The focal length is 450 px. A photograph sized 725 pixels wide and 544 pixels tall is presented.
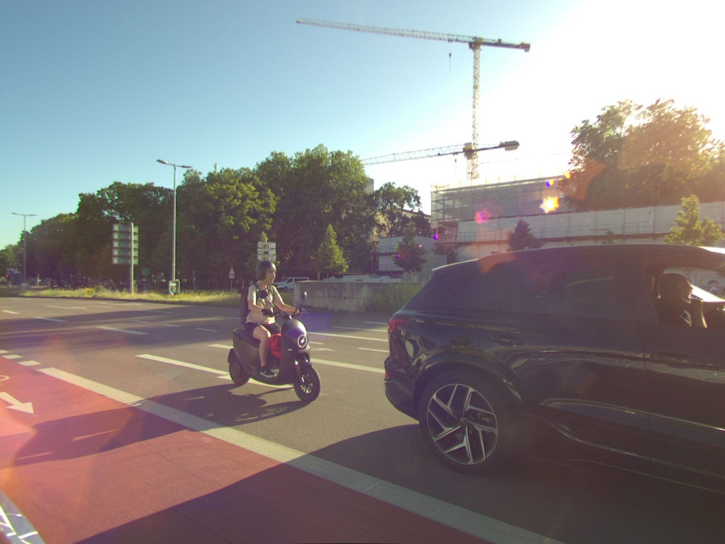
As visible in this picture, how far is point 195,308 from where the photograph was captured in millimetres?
21885

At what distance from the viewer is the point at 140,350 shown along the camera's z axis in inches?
359

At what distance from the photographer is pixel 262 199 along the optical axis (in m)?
66.6

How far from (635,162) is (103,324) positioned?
52153 mm

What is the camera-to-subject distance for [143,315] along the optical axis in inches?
702

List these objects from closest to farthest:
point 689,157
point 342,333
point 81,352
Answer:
point 81,352 → point 342,333 → point 689,157

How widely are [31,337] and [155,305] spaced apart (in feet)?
43.8

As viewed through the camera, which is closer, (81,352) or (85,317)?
(81,352)

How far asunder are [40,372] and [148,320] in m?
9.21

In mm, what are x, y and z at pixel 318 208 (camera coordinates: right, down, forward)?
(-7607, -10448, 76599)

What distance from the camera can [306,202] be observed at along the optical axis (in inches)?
2925

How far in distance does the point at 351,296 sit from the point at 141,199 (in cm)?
6854

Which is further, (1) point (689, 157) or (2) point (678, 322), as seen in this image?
(1) point (689, 157)

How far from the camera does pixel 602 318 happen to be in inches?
114

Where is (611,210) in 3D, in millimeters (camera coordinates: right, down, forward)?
(24308, -5878, 44866)

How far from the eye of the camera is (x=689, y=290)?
3438mm

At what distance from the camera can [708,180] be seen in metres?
46.3

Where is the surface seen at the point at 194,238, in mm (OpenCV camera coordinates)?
(-22755, -4431, 60235)

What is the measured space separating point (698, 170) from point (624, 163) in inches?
282

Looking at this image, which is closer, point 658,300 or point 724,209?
point 658,300

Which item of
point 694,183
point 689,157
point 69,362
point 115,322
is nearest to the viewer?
point 69,362

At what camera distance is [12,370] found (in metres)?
7.32

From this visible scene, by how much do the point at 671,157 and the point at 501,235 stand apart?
60.3ft
